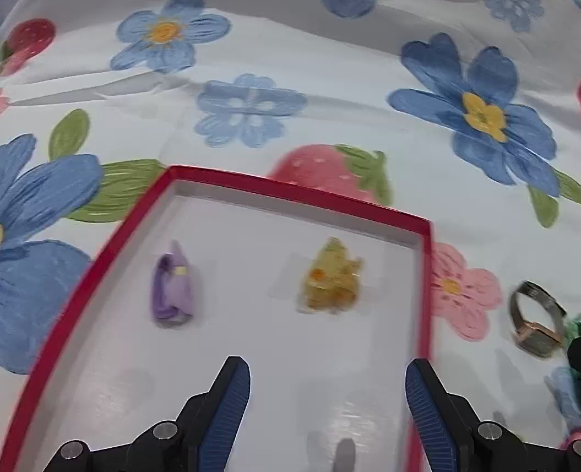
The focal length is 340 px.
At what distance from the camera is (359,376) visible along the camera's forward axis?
0.601 feet

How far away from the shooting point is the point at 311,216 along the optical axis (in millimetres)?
262

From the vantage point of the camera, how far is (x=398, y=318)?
0.21 m

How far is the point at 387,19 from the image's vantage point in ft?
1.19

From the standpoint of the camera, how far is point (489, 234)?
0.27 m

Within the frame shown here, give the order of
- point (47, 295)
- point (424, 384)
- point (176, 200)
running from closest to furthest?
1. point (424, 384)
2. point (47, 295)
3. point (176, 200)

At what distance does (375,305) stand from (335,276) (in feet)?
0.13

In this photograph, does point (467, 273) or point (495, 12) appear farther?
point (495, 12)

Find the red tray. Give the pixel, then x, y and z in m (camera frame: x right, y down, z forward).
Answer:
(423, 268), at (0.092, 0.021, 0.223)

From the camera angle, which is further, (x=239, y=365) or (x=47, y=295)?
(x=47, y=295)

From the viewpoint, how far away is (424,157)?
12.38 inches

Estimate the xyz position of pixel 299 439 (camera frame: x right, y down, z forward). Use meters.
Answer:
(0.002, 0.107, 0.157)

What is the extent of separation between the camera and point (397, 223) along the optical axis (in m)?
0.25

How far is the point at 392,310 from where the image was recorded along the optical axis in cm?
21.5

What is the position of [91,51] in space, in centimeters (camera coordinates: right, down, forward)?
(-25.9, -24.3, 33.4)

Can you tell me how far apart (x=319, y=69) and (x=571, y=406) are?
0.42 metres

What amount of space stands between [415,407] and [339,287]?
4.46 inches

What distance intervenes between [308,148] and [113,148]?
0.18 m
